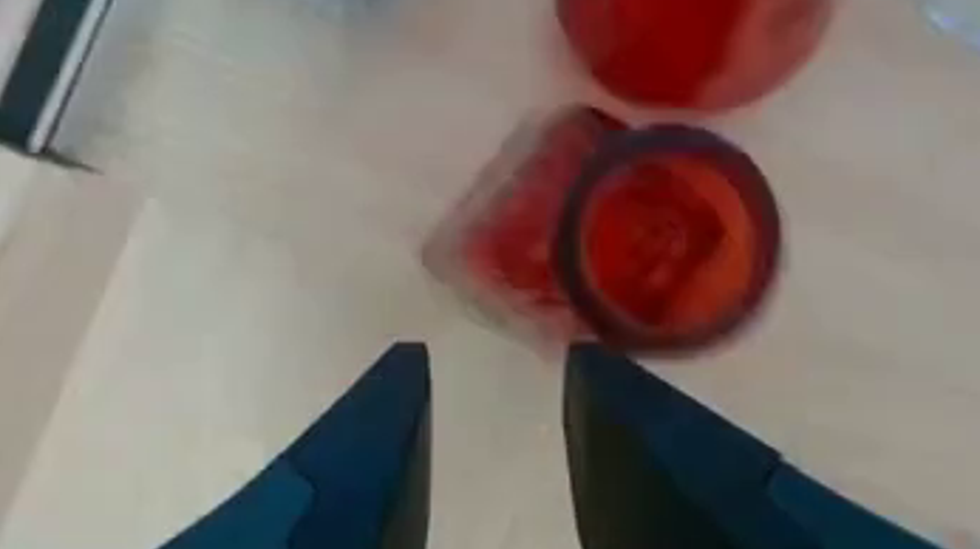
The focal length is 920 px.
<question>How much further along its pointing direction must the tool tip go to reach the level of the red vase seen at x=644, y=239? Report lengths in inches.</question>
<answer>Approximately 1.4 inches.</answer>
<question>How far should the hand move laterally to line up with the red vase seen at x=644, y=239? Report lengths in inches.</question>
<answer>Right by 1.0 inches.</answer>
